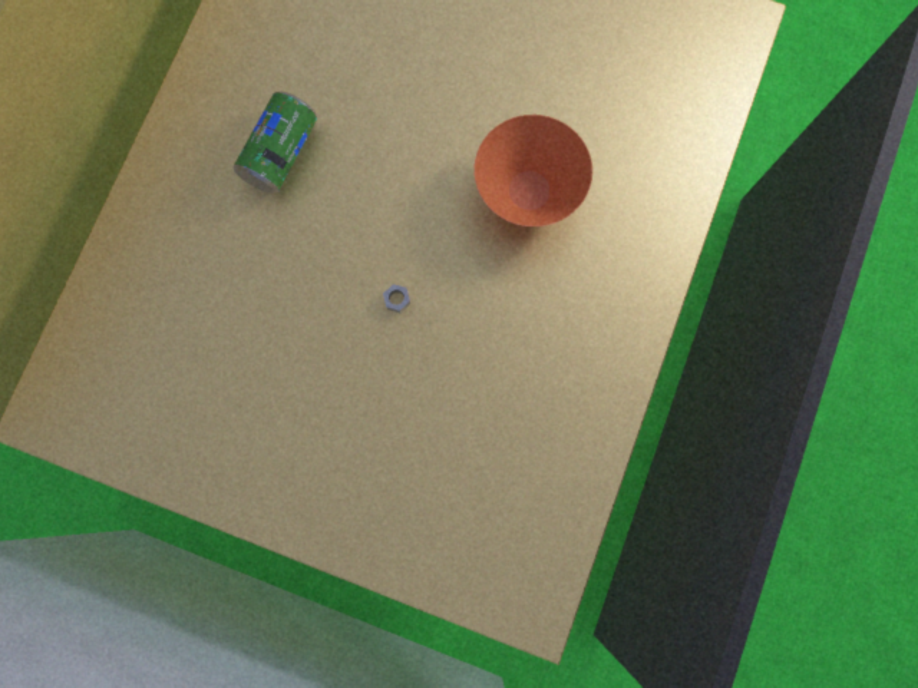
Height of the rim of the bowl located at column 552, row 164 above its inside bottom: 2.9 inches
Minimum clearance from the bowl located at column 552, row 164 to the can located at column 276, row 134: 9.0 inches
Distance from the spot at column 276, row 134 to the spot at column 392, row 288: 9.9 inches
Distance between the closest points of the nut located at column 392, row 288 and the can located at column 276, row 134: 7.8 inches
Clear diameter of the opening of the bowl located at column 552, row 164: 5.9 inches
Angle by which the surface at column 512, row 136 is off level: 59 degrees
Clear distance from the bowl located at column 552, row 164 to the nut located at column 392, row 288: 6.0 inches
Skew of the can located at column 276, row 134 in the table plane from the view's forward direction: 28 degrees
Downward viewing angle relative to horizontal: 80 degrees
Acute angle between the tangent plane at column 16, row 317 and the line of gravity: 0 degrees
